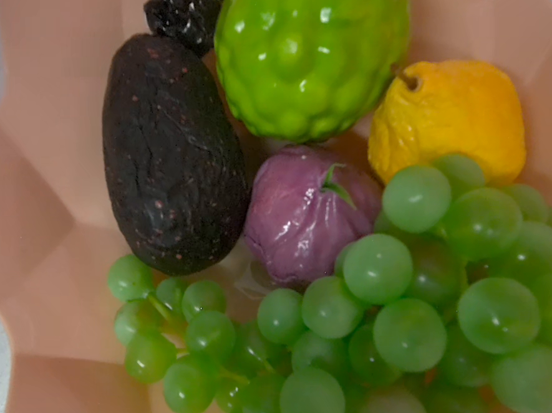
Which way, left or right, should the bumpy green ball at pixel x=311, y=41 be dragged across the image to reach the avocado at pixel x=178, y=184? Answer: left
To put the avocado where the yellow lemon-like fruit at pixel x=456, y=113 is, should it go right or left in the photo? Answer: right
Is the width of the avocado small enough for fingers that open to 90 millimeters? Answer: yep
